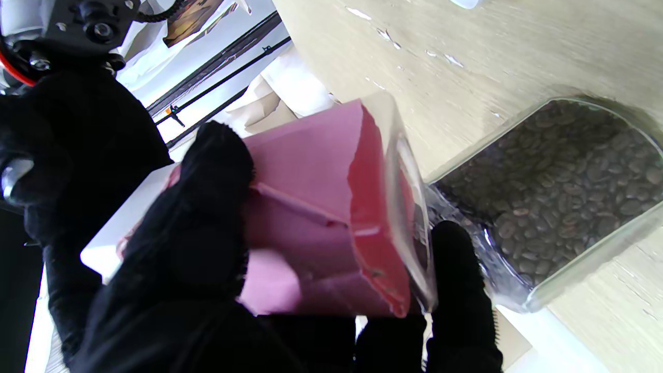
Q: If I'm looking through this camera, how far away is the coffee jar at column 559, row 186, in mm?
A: 164
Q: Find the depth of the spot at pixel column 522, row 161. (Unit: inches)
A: 7.0
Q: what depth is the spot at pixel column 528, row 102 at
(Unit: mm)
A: 237
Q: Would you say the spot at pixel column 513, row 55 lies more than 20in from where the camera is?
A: No
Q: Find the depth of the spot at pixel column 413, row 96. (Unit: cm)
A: 41.7
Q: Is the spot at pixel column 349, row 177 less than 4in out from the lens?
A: Yes
